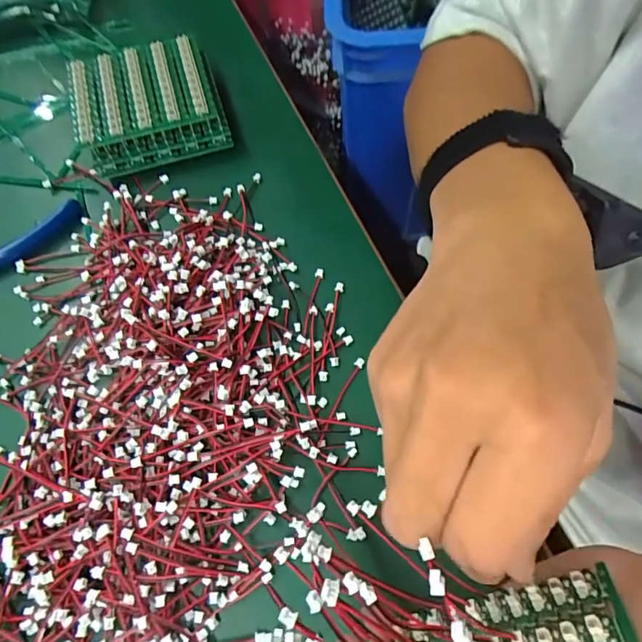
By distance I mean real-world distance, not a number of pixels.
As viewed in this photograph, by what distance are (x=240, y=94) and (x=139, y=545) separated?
0.965 ft

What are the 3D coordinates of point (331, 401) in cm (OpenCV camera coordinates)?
(0.5, 4.2, 24.6)

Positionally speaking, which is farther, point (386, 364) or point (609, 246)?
point (609, 246)

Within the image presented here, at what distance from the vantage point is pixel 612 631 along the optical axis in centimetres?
13.8

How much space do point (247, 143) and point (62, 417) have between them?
0.659 feet

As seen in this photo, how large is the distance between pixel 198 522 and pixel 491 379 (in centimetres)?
15.9

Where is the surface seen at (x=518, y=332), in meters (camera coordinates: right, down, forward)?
(0.055, 0.003, 0.132)

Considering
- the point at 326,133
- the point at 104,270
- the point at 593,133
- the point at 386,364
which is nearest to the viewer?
the point at 386,364

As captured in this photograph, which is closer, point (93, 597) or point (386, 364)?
point (386, 364)

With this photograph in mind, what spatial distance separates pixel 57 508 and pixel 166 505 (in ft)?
0.178

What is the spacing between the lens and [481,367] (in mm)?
124

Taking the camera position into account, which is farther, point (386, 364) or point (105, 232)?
point (105, 232)

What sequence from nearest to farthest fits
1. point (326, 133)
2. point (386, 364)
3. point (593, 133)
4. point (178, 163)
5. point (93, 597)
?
point (386, 364)
point (93, 597)
point (593, 133)
point (178, 163)
point (326, 133)

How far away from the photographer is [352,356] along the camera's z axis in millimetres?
255

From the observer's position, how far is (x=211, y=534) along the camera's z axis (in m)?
0.221

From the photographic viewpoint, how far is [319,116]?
2.507 ft

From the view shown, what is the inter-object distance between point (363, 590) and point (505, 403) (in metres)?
0.067

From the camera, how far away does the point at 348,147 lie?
0.557 meters

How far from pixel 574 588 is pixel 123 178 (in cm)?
31.6

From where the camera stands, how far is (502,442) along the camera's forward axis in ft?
0.388

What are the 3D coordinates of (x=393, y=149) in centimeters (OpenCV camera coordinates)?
(8.4, -19.9, 54.8)

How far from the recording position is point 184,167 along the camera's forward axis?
30.8cm

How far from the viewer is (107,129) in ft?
0.967
